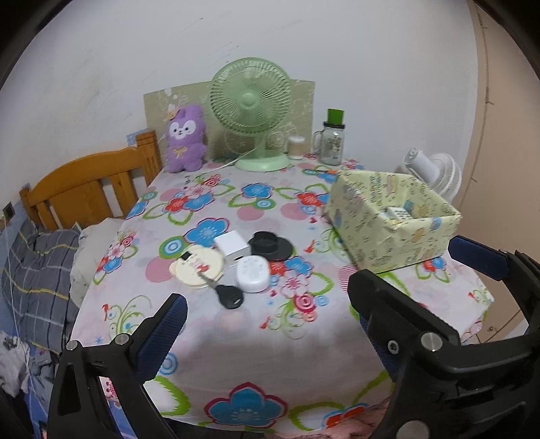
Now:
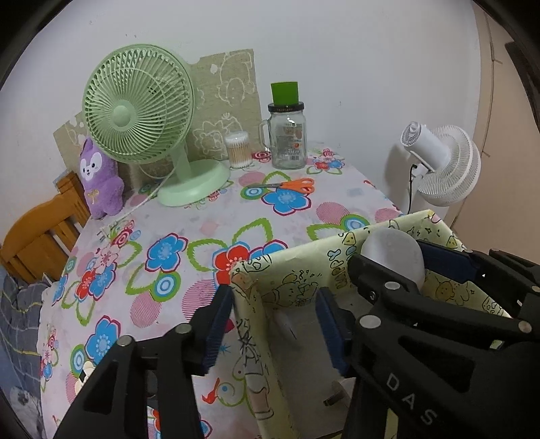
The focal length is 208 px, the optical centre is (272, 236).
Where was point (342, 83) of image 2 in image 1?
[366, 116]
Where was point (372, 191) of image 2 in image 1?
hidden
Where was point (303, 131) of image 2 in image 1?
[342, 143]
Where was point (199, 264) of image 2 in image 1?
[287, 196]
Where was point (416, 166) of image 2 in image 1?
hidden
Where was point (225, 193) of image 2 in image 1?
[290, 170]
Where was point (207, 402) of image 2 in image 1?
[307, 252]
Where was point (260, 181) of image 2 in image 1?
[312, 168]
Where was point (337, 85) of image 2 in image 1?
[363, 117]
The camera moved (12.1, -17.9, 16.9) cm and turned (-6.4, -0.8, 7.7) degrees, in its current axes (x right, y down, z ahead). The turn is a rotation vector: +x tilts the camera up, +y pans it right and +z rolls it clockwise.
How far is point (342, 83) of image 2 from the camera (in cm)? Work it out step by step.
In image 1: (366, 116)
Lens distortion: too large to triangulate
Depth ≈ 42.6 cm
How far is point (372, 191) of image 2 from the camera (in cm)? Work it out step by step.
In image 1: hidden, so can't triangulate
Depth ≈ 34.8 cm
